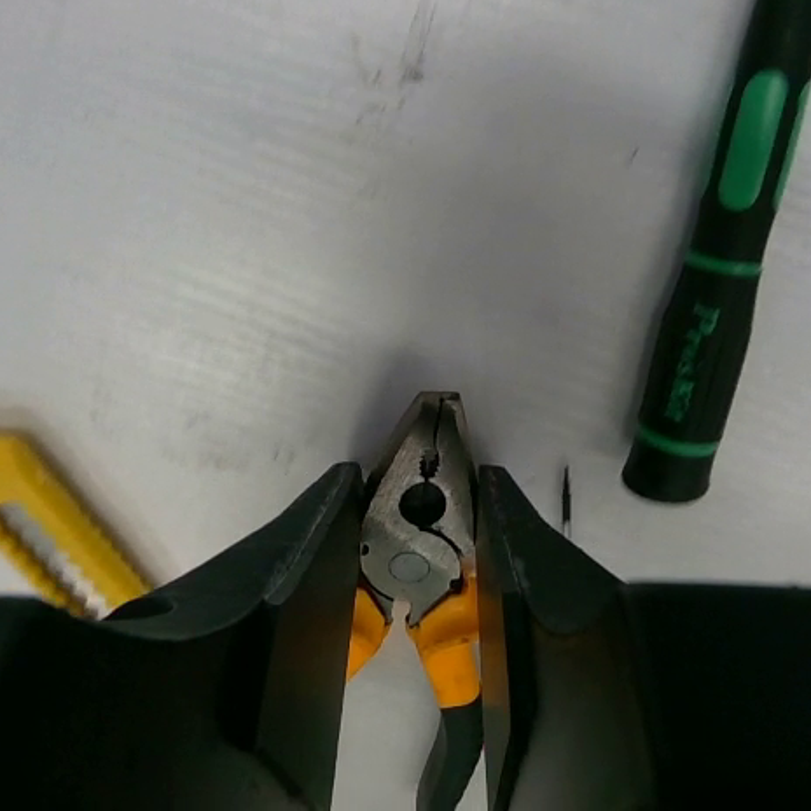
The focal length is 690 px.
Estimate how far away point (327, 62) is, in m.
0.115
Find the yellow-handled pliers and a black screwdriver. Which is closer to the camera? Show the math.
Yellow-handled pliers: at (418, 523), depth ≈ 14.1 cm
Black screwdriver: at (705, 322), depth ≈ 12.1 cm
Compare the depths: 12.1 < 14.1
Closer: black screwdriver
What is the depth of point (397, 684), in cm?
18.3
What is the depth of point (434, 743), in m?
0.182
